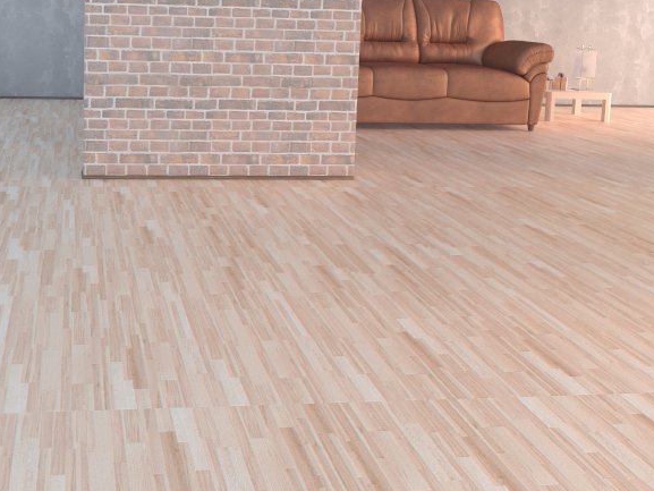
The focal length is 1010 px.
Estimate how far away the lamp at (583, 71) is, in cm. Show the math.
Edges: (583, 47), (580, 89)
True span ~ 35.2 cm
Span in the image = sqrt((583 - 580)**2 + (89 - 47)**2) = 42 px
Depth = focal length * true span / span in the image = 1010 * 35.2 / 42 = 846.5 cm
